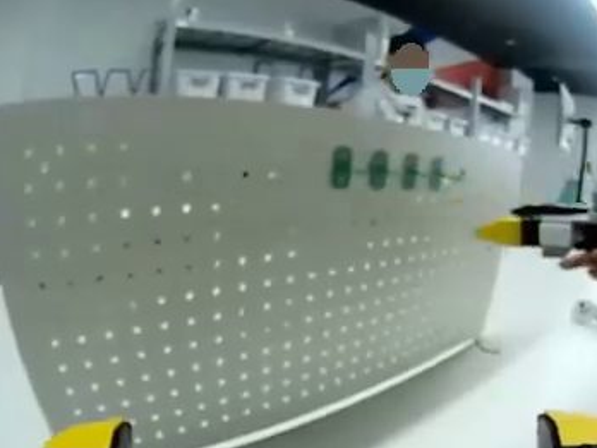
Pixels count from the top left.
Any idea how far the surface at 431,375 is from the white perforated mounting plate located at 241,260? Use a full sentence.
Measured point to point, the surface at 431,375 and the white perforated mounting plate located at 241,260 are 0.395 m apart.

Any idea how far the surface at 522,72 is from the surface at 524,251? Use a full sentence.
Measured point to point, the surface at 522,72 and the surface at 524,251 are 4.165 m apart.

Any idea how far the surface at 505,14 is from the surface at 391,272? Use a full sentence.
Measured point to point, the surface at 505,14 and the surface at 391,272 are 3.723 m apart.

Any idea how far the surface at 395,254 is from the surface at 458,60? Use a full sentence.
Measured point to point, the surface at 395,254 and the surface at 458,60 are 4.468 m apart.

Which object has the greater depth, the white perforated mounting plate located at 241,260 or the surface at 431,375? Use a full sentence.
Comparing the white perforated mounting plate located at 241,260 with the surface at 431,375, the object at greater depth is the surface at 431,375.

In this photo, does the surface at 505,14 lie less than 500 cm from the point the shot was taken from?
Yes

